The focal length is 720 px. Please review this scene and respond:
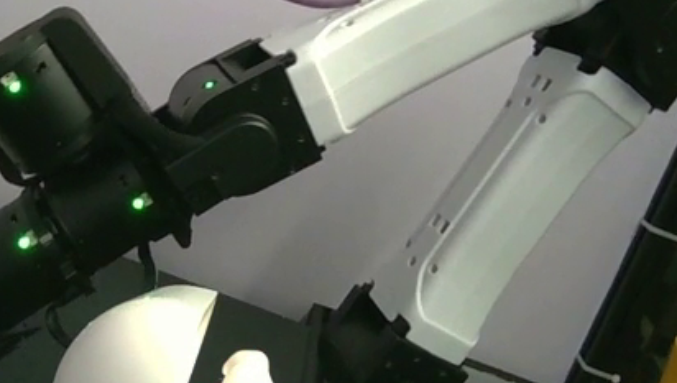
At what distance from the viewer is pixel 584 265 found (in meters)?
0.790

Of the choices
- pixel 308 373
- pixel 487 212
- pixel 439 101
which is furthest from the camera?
pixel 439 101

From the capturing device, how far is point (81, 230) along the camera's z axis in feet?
1.105

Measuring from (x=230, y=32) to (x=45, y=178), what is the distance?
411 mm

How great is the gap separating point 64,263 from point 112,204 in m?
0.038

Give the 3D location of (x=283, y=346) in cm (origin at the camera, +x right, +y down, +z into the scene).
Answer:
(-5.6, 14.8, 70.6)

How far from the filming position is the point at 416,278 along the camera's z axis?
435 millimetres

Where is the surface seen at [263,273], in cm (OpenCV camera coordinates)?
(-8.4, 8.8, 78.3)

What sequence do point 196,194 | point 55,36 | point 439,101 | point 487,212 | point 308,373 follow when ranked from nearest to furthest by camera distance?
1. point 55,36
2. point 196,194
3. point 487,212
4. point 308,373
5. point 439,101

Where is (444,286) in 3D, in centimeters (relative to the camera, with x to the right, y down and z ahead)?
(5.9, 5.4, 43.0)

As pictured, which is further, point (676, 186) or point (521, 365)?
point (521, 365)

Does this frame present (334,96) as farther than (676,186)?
No

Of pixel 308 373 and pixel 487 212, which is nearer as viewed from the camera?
pixel 487 212

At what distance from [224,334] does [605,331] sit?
395 millimetres

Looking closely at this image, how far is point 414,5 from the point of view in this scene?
1.174ft

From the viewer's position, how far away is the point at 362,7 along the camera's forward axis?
14.34 inches

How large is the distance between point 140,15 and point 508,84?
38.0cm

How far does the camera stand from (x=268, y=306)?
79.3 cm

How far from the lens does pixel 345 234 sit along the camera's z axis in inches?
30.43

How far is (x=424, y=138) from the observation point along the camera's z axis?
2.451 feet

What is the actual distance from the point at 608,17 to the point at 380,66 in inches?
5.19

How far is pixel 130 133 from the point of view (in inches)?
13.08

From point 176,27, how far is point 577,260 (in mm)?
481
